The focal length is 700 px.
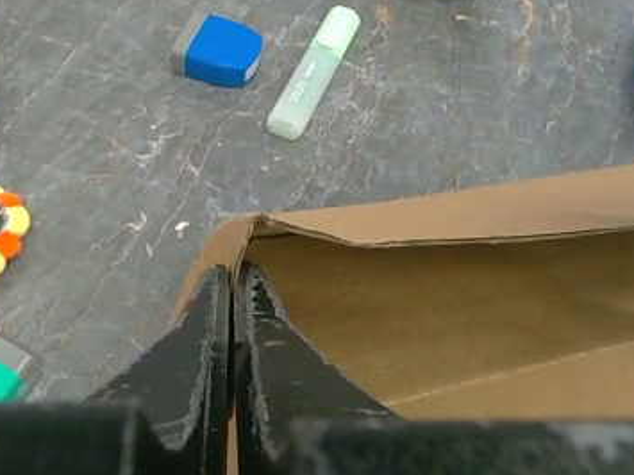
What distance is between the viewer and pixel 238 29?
44.8 centimetres

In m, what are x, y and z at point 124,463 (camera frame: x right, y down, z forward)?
(-0.010, 0.011, 0.035)

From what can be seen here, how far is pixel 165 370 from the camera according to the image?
0.296 feet

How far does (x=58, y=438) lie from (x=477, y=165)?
0.429 meters

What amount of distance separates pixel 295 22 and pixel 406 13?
0.083 m

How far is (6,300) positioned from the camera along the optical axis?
0.354 metres

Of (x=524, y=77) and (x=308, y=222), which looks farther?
(x=524, y=77)

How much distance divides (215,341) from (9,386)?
0.251 meters

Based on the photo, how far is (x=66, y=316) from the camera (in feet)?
1.163

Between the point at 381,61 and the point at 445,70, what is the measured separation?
0.145 ft

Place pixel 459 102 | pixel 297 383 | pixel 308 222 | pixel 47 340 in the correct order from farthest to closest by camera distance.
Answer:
pixel 459 102 → pixel 47 340 → pixel 308 222 → pixel 297 383

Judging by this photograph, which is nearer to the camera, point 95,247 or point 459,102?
point 95,247

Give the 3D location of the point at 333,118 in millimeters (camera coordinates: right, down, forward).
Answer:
(10, -76, 448)

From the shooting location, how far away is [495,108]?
47.1 cm

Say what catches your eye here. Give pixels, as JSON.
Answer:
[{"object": "paper box", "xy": [500, 274]}]

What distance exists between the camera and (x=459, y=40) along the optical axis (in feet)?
1.642

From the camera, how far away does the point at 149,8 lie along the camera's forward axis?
18.82 inches

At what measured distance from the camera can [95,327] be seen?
0.354 metres
